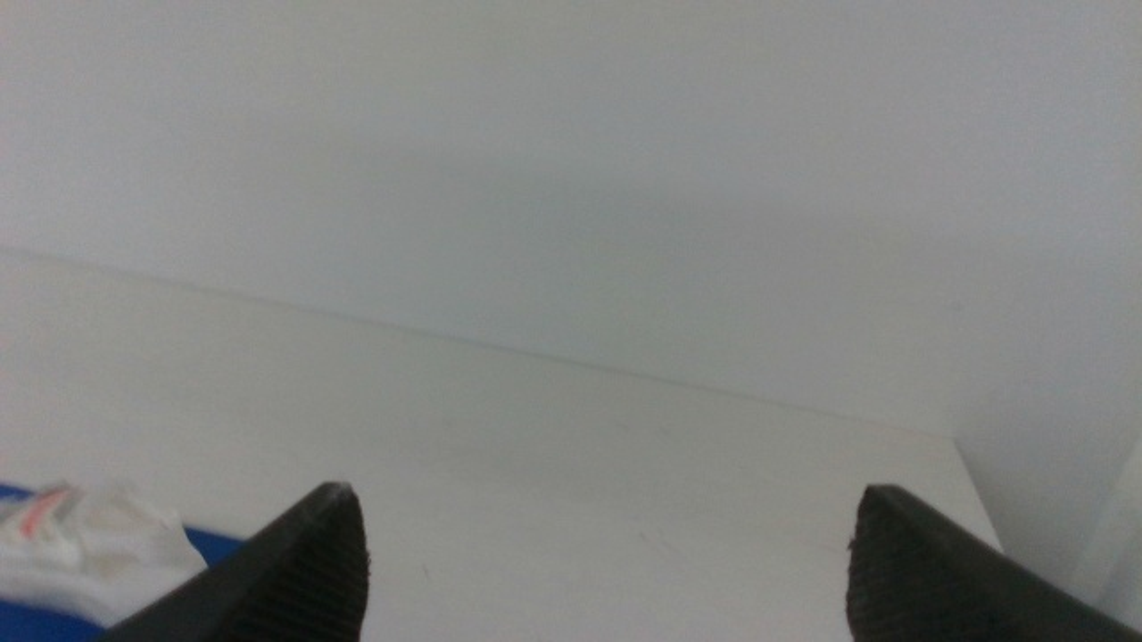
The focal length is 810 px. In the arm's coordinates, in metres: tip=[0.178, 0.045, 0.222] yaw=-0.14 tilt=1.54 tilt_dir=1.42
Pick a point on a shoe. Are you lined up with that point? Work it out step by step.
Shoe: at (74, 534)
Where the gripper would land if lowered straight down: below the image
Offset right in the image ~ -0.204 m
Offset up in the image ~ 0.203 m
Image right, in the arm's axes = (cos(yaw), sin(yaw)) = (cos(-0.14), sin(-0.14)) = (0.990, -0.140)
Image up, in the arm's axes = (-sin(yaw), cos(yaw)) = (0.140, 0.990)
Move = offset right * image right + offset up * image up = -0.204 * (0.990, -0.140) + 0.203 * (0.140, 0.990) = (-0.174, 0.230) m
Goal = tip + move = (0.178, 0.045) + (-0.174, 0.230) = (0.004, 0.275) m
Length of the move = sqrt((-0.174)**2 + 0.230**2) = 0.288 m
Lined up (within 0.02 m)? 0.288 >= 0.02, so no
